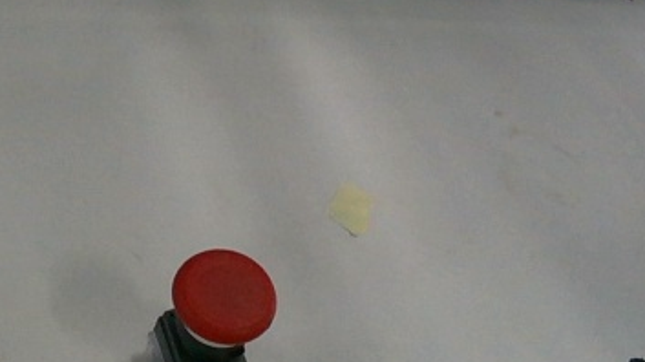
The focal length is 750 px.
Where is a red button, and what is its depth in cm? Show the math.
Position in the image: (222, 293)
Edges: (172, 297), (274, 297)
Apparent size = 274 − 172 = 102 px
Real size ≈ 3.7 cm
Distance from the camera = focal length × real size / apparent size = 750 × 3.7 / 102 = 27.2 cm
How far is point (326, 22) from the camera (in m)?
0.52
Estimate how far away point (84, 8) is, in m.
0.45
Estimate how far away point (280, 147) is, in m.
0.43
